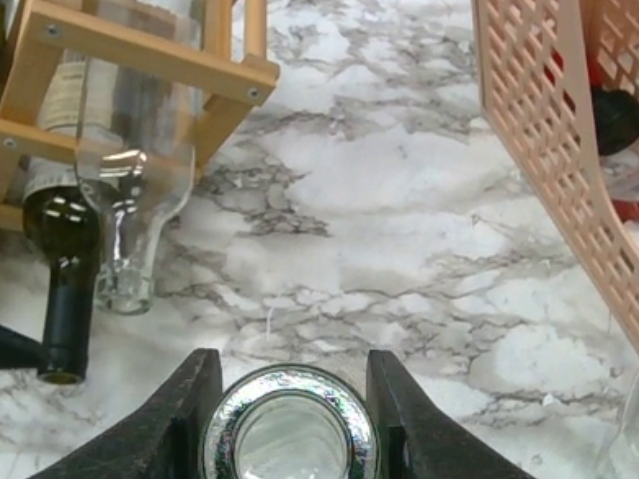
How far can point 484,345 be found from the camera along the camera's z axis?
1.480ft

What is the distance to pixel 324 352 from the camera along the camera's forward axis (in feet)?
1.568

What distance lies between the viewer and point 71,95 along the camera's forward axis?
424 mm

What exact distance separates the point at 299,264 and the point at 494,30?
0.204m

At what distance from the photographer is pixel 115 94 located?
395mm

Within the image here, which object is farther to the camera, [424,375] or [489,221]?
[489,221]

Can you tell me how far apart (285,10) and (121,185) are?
310mm

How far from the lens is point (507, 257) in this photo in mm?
473

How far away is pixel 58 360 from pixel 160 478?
1.225ft

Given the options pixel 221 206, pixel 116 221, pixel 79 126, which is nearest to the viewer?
pixel 116 221

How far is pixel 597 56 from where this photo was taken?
494 mm

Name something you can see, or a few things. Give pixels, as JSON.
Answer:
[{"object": "clear glass wine bottle", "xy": [288, 456]}]

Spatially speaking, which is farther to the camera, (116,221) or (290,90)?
(290,90)

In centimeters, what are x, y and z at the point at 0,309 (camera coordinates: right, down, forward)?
(-25.5, 5.7, 56.5)

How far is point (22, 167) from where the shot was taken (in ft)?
1.515

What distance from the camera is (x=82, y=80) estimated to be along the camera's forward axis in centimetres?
40.9

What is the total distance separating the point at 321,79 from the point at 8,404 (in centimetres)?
34.9

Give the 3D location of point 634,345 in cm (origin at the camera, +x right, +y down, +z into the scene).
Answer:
(19.1, 6.4, 42.3)
